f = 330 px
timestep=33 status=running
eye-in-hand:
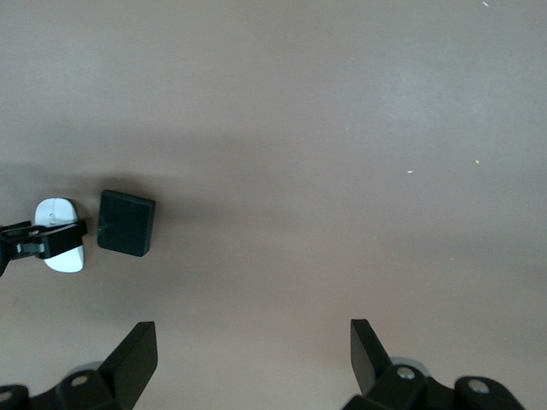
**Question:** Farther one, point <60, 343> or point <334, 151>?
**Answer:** Point <60, 343>

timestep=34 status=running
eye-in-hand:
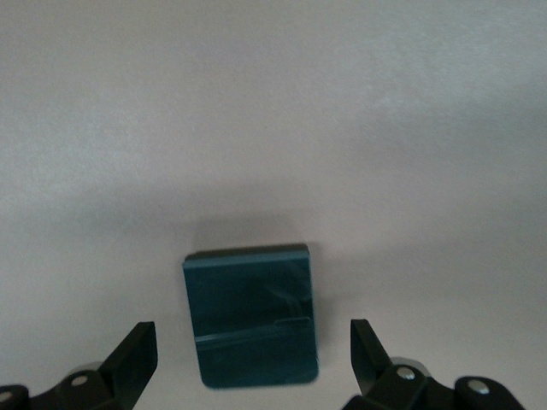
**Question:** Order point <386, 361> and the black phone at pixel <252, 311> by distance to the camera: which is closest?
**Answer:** Point <386, 361>

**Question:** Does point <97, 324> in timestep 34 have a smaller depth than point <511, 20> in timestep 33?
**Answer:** Yes

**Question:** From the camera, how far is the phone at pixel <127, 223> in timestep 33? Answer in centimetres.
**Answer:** 45.1 cm

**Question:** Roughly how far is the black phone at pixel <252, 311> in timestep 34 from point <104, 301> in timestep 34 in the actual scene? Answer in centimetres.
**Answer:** 9.6 cm

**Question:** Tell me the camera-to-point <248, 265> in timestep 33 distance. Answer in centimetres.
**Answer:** 47.5 cm

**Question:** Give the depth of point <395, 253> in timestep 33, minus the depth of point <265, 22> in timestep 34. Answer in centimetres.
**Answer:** 28.3 cm

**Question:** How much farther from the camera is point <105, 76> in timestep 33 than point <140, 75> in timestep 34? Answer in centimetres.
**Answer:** 24.2 cm

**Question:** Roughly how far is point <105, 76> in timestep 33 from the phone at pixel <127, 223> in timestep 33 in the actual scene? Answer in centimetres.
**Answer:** 19.3 cm

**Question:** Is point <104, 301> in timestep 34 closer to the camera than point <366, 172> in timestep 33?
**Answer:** Yes

